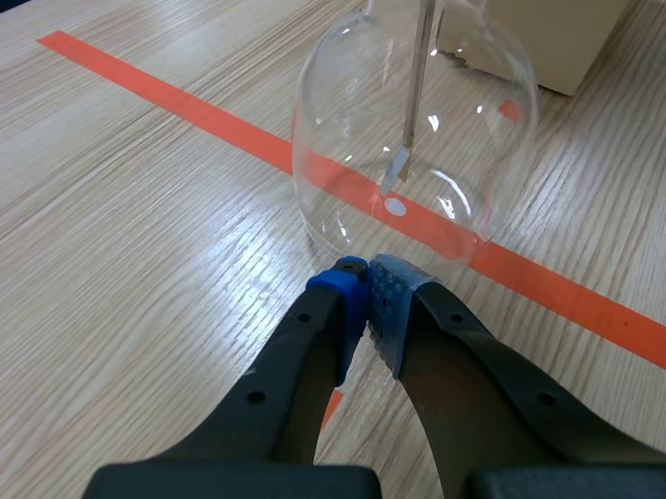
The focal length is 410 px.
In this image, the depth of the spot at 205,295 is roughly 0.18 m.
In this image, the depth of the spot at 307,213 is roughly 0.20 m.
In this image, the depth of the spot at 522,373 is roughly 0.08 m.
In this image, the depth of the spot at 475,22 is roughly 0.26 m.
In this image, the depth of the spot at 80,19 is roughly 0.31 m.
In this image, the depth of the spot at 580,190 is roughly 0.21 m.
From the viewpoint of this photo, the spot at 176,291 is 0.18 m away.
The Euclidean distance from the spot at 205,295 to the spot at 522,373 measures 0.14 m.
